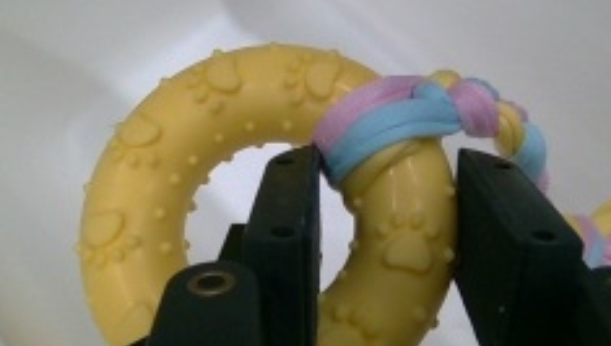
So how much further back is point [552, 94] than point [300, 191], then?
A. 0.37 metres
B. 0.08 metres
C. 0.13 metres
D. 0.22 metres
Answer: C. 0.13 metres
Is the camera closer to point [367, 282] than to point [495, 53]?
A. Yes
B. No
Answer: A. Yes
If I'm looking through this camera, how far away is point [24, 217]?
A. 0.24 metres
B. 0.12 metres
C. 0.06 metres
Answer: A. 0.24 metres
Give me the range from the camera to point [396, 141].
A. 0.14 metres
B. 0.09 metres
Answer: B. 0.09 metres
What is the depth value of point [66, 186]?
A. 0.26 metres
B. 1.10 metres
C. 0.53 metres
Answer: A. 0.26 metres
Checking: how far is point [396, 141] from point [24, 217]?
A. 0.33 metres
B. 0.20 metres
C. 0.56 metres
Answer: B. 0.20 metres
